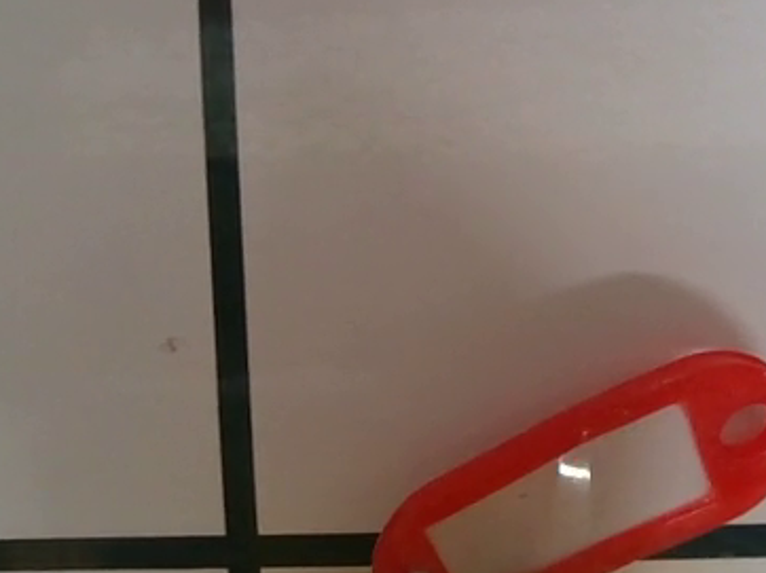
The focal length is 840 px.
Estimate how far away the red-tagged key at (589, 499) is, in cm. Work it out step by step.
Actual size ≈ 1.9 cm
Edges: (553, 418), (619, 567)
Size in pixels = √((619 - 553)² + (567 - 418)²) = 163 px
Distance = focal length × actual size / size in pixels = 840 × 1.9 / 163 = 9.8 cm
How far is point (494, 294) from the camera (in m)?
0.095
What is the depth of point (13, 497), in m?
0.099
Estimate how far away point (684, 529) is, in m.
0.094
